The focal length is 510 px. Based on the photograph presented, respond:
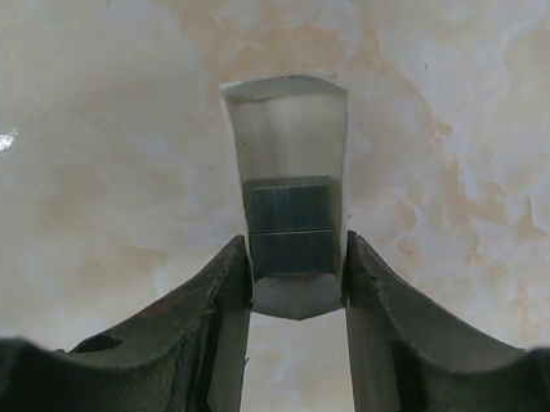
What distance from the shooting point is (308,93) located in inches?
4.20

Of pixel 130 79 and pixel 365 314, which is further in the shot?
pixel 130 79

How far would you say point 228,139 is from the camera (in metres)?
0.160

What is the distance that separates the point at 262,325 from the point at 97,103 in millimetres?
103

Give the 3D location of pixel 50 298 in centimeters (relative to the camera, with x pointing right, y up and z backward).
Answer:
(-7.2, -3.0, -17.0)

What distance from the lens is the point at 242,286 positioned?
0.122 metres

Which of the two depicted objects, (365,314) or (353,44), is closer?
(365,314)

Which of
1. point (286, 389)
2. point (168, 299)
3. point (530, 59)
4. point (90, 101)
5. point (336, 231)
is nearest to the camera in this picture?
point (168, 299)

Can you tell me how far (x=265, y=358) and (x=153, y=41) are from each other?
130 mm

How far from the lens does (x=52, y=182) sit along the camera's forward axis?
0.152 metres

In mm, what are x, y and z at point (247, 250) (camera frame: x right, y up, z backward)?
(-7, -11, -134)

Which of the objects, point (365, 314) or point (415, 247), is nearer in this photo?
point (365, 314)

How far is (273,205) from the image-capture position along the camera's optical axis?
4.73 inches

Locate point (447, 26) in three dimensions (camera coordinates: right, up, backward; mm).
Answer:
(57, 59, -160)

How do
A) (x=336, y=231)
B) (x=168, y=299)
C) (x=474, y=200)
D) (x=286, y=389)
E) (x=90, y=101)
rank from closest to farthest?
1. (x=168, y=299)
2. (x=336, y=231)
3. (x=90, y=101)
4. (x=474, y=200)
5. (x=286, y=389)

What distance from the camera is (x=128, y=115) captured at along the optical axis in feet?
0.487

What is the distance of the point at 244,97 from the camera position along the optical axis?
10.7cm

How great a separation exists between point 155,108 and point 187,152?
17 millimetres

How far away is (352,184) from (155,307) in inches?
3.96

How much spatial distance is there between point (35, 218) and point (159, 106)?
5.0 cm

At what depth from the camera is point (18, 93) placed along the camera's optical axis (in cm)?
13.9

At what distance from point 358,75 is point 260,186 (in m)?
0.064

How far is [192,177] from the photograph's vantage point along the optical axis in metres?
0.163
